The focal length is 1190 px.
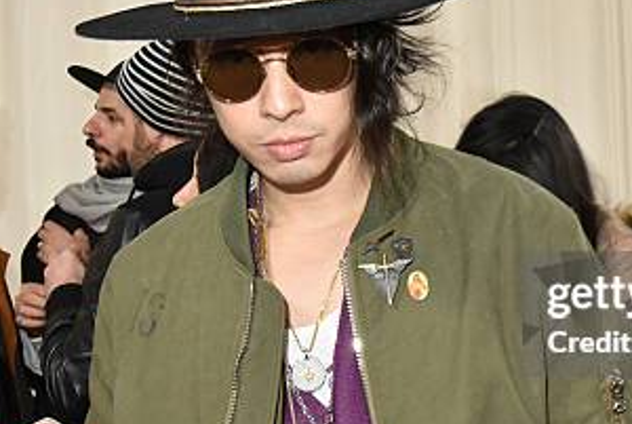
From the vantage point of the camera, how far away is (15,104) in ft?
12.5

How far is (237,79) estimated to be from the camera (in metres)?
1.21

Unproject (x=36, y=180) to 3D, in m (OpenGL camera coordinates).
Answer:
(-0.88, 0.10, -3.81)

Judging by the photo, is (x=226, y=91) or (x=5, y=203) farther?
(x=5, y=203)

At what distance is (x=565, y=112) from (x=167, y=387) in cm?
364

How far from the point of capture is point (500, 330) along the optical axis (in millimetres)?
1190

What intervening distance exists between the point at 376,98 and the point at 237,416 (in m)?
0.36

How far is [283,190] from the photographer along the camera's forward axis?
4.29 ft

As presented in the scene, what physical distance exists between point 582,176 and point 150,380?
89 centimetres

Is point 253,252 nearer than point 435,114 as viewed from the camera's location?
Yes

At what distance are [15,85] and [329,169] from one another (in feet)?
8.98

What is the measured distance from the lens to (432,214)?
4.13 feet

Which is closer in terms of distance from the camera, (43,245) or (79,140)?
(43,245)

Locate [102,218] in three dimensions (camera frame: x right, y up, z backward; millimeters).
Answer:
(-475, -13, -2695)

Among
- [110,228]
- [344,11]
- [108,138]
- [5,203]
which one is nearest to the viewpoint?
[344,11]

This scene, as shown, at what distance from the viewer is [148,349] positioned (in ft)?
4.23

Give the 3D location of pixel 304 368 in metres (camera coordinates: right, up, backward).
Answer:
(-0.01, -0.16, -1.25)

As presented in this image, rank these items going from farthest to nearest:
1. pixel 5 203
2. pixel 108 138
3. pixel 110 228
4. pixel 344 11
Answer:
1. pixel 5 203
2. pixel 108 138
3. pixel 110 228
4. pixel 344 11

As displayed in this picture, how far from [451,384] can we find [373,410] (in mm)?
82

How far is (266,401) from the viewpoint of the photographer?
1.22m

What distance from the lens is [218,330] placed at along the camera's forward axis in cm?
125

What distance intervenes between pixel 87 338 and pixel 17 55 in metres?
2.03

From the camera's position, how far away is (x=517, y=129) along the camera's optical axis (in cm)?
191
